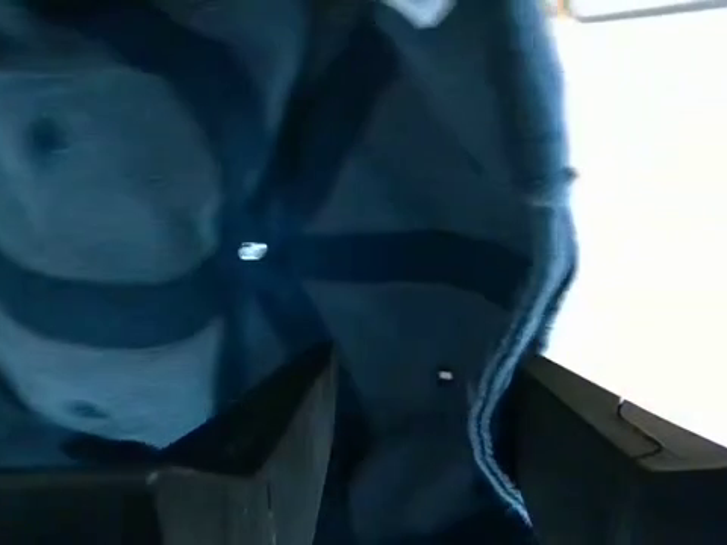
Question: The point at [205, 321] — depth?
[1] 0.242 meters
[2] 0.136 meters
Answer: 2

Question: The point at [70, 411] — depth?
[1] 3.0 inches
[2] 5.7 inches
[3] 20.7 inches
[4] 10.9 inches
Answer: 2

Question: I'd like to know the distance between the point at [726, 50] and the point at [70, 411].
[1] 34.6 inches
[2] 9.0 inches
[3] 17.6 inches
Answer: 2

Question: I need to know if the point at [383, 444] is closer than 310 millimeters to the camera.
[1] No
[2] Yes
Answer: 2

